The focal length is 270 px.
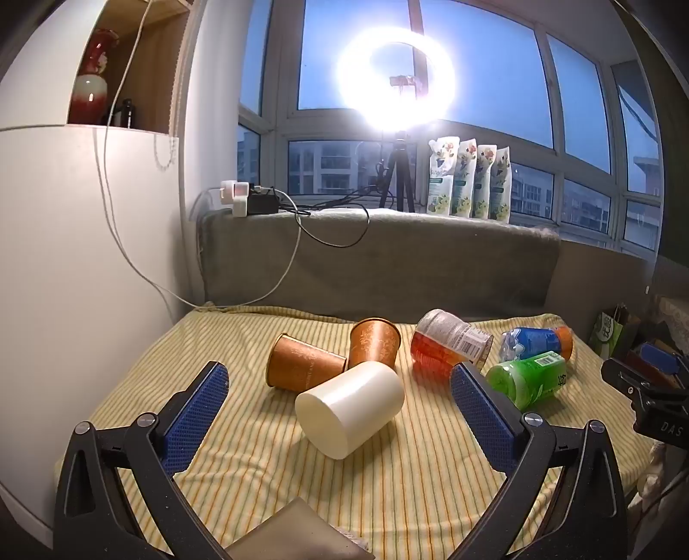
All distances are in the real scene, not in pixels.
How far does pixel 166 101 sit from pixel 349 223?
20.08 inches

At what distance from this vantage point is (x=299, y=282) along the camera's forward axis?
0.52 m

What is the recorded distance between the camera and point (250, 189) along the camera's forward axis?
1.730 ft

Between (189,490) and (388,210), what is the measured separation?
55.8 centimetres

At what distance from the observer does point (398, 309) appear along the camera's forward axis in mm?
534

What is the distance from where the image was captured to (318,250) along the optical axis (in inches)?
19.80

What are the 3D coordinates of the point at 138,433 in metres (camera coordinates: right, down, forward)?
(-0.060, 0.044, 0.053)

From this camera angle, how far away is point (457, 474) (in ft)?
0.62

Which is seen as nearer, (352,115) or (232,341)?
(232,341)

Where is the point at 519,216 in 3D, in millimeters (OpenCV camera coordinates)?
(1006, -393, 1198)

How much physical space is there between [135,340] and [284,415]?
1.073ft

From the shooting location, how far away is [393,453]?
0.22 meters

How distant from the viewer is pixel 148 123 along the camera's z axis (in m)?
0.41

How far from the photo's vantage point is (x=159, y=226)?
1.428 feet

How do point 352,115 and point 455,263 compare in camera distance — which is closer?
point 455,263

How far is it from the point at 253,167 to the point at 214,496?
1212 millimetres

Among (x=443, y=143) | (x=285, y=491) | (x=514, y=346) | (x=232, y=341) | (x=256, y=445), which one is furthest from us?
(x=443, y=143)

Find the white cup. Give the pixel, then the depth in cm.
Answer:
(351, 408), 20.9 cm
